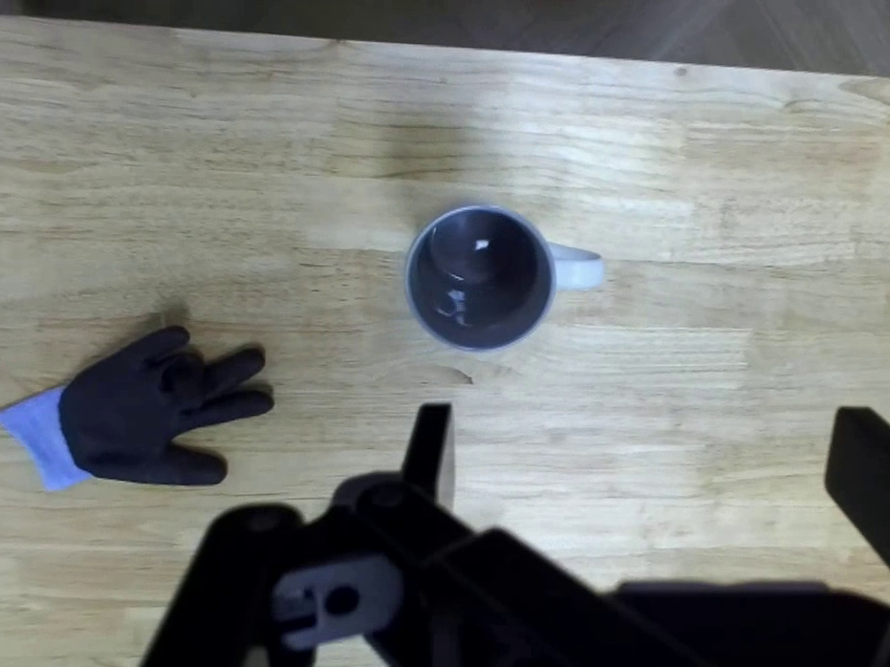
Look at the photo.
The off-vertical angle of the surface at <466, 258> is 88°.
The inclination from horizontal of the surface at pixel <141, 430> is 6°.
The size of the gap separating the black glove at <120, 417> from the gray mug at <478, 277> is 5.3 in.
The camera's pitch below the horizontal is 72°.
